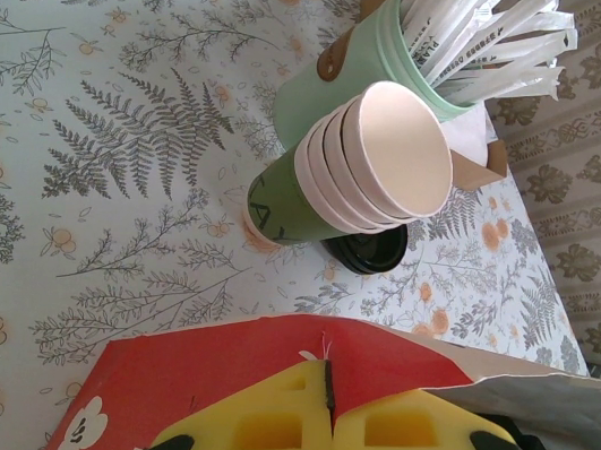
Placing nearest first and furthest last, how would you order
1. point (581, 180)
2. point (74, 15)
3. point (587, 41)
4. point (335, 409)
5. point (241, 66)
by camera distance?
point (335, 409), point (74, 15), point (241, 66), point (587, 41), point (581, 180)

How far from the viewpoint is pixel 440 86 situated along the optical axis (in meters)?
0.337

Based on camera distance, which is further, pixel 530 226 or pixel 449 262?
pixel 530 226

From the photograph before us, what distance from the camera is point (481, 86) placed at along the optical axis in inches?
12.75

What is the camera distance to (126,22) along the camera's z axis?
35.0cm

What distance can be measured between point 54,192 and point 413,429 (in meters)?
0.289

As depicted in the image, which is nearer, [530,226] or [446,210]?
[446,210]

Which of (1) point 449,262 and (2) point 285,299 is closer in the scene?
(2) point 285,299

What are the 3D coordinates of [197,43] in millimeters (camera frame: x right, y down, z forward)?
(-89, -158, 385)

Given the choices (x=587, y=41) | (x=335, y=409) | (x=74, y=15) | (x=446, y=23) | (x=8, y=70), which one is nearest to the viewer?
(x=335, y=409)

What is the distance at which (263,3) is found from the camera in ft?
1.457

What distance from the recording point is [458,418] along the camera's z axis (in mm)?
66

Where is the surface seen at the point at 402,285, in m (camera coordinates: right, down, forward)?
(0.109, 0.065, 0.468)

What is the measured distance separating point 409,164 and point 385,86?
5.1 centimetres

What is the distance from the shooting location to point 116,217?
311mm

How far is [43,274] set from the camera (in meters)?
0.277

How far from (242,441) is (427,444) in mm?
29

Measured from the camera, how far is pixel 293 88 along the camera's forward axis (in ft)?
1.303

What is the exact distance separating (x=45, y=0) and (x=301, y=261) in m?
0.275

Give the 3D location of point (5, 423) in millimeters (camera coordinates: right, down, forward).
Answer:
(-162, 109, 249)

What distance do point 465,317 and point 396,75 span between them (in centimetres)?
33.4

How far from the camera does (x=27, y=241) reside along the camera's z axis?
276 mm

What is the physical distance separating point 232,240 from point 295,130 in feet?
0.380
